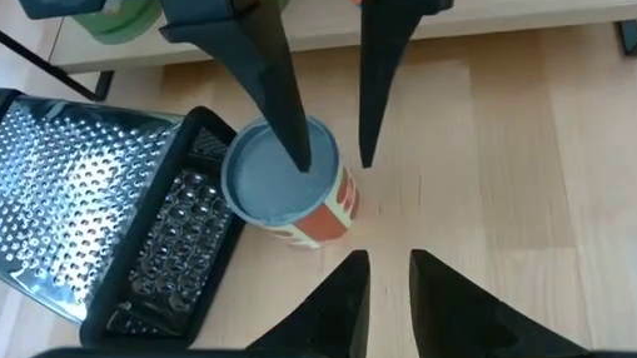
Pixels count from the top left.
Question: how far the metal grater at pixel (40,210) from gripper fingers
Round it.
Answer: 21 cm.

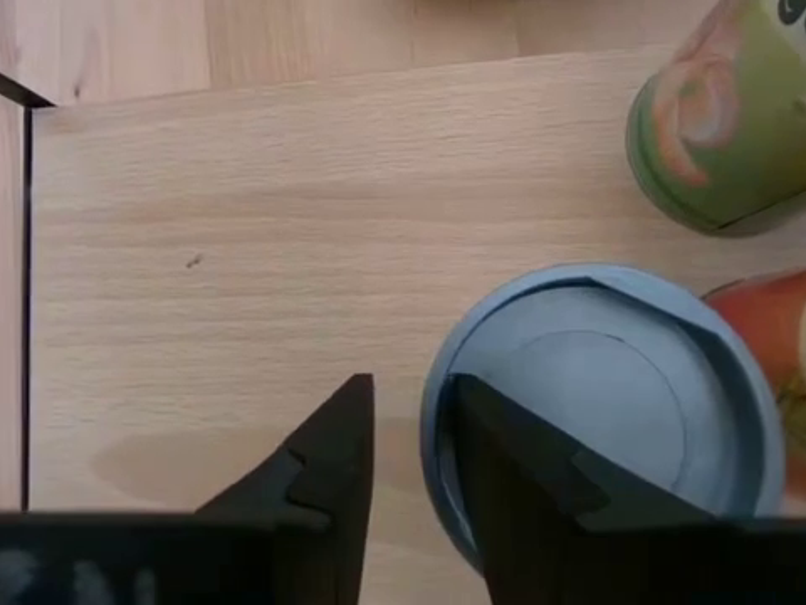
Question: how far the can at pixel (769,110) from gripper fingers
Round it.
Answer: 11 cm.

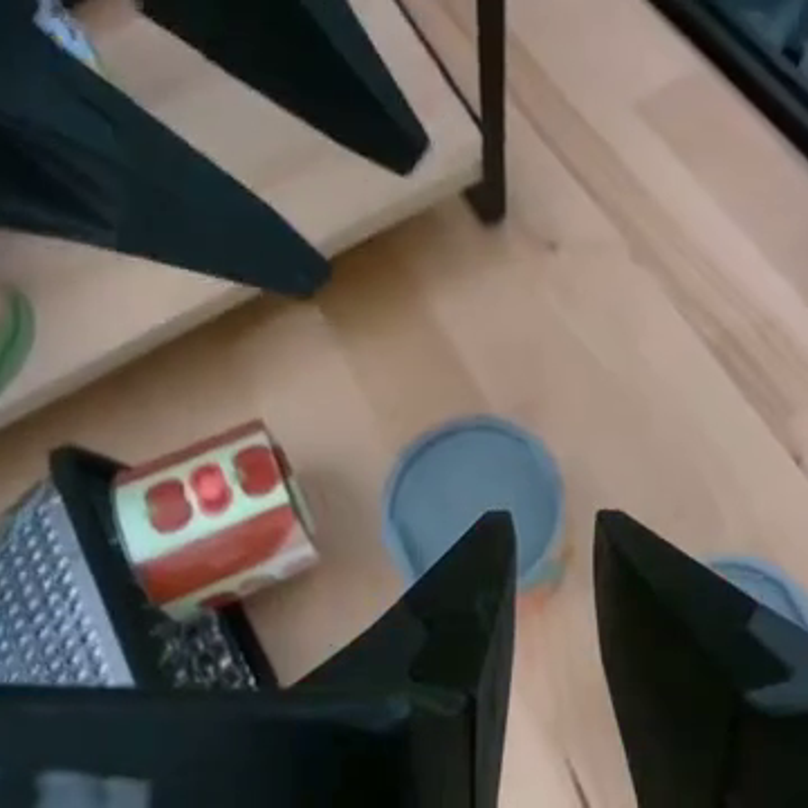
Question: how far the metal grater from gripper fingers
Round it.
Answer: 23 cm.

